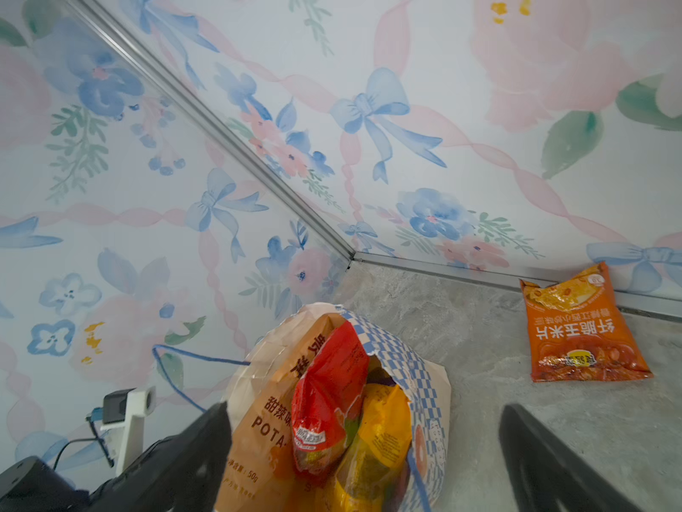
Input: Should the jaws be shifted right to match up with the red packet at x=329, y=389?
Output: no
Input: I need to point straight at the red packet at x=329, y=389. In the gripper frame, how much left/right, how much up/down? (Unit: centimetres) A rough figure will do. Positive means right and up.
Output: (-5, -20)
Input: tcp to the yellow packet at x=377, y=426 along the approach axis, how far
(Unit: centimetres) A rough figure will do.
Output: 15
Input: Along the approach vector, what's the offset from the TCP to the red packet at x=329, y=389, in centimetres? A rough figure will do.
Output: 18
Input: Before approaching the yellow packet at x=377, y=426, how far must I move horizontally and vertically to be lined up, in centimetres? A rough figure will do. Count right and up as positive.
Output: (+1, -22)
